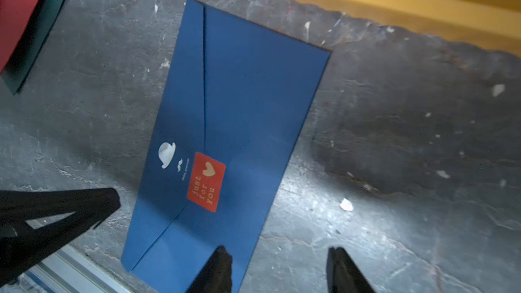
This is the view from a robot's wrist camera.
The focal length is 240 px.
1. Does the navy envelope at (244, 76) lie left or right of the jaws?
left
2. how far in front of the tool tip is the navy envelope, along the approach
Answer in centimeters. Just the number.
9.3
